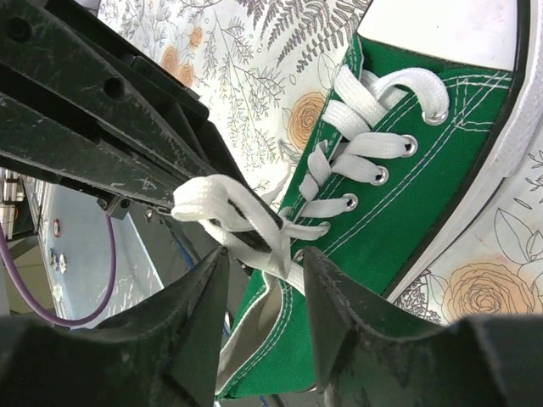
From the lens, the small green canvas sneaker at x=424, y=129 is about 15.1 cm away.
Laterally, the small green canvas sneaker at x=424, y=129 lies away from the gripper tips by 6.6 cm to the right.
